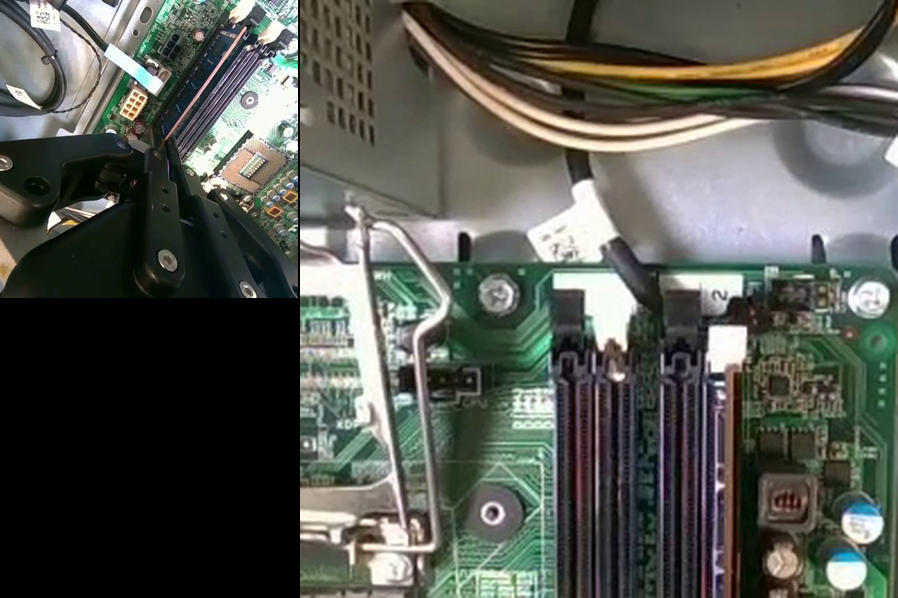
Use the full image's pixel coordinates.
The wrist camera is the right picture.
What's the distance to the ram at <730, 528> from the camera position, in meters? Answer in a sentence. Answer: The ram at <730, 528> is at a depth of 0.156 m.
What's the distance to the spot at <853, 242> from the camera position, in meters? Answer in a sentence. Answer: The spot at <853, 242> is at a depth of 0.181 m.
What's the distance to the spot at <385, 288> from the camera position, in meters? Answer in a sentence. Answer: The spot at <385, 288> is at a depth of 0.175 m.
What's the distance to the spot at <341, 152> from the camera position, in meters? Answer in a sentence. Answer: The spot at <341, 152> is at a depth of 0.133 m.
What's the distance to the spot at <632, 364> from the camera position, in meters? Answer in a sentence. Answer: The spot at <632, 364> is at a depth of 0.168 m.
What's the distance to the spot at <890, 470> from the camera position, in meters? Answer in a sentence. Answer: The spot at <890, 470> is at a depth of 0.171 m.
